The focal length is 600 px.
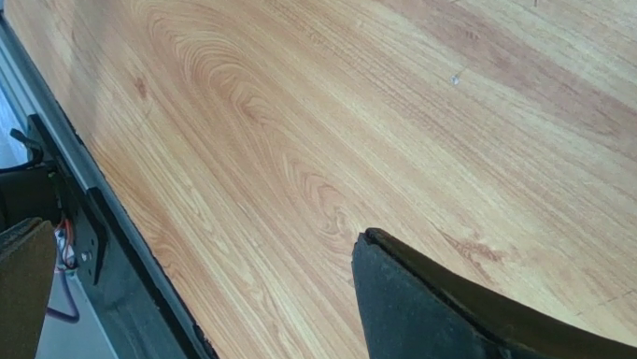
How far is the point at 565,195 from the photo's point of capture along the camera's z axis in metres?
0.196

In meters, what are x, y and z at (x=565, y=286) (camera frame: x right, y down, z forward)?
(0.074, 0.033, 0.202)

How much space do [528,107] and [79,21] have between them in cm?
38.5

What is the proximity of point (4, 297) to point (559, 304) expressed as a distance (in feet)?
0.545

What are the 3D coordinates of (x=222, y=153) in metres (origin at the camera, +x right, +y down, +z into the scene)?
(-0.055, -0.015, 0.338)

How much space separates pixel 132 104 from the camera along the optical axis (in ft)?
1.372

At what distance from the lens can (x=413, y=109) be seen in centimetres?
23.1

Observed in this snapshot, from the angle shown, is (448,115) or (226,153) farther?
(226,153)

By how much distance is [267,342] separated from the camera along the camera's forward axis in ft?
1.126

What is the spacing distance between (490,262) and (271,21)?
0.468 feet

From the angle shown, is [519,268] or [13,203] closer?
[519,268]

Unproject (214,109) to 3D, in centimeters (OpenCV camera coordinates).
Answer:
(-5.9, -3.9, 33.4)

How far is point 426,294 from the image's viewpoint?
0.343ft

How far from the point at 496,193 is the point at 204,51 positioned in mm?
185

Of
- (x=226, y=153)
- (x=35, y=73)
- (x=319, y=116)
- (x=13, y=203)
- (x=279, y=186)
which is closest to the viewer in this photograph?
(x=319, y=116)

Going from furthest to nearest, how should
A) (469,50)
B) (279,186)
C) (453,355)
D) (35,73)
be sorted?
(35,73), (279,186), (469,50), (453,355)

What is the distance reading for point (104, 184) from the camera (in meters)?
0.506

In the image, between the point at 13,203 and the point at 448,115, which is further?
the point at 13,203

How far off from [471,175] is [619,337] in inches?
2.49

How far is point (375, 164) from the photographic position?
25.1 centimetres

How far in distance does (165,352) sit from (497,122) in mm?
344

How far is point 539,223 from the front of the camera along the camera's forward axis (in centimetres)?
20.4

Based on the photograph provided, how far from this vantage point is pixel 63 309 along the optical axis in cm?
66.2
